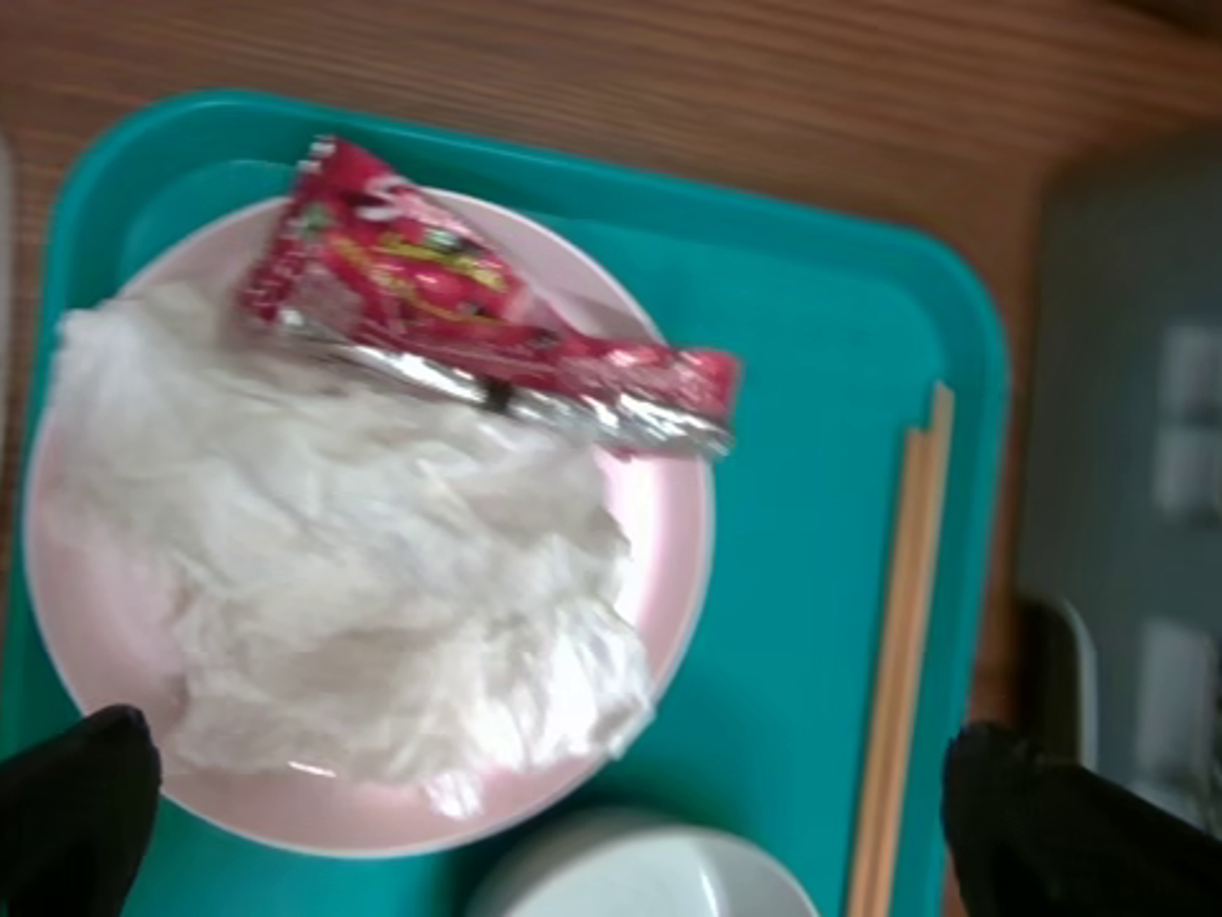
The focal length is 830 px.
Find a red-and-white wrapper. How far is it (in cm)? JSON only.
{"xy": [380, 281], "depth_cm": 20.5}
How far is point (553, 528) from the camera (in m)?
0.222
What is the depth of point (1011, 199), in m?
0.311
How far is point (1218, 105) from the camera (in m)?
0.338
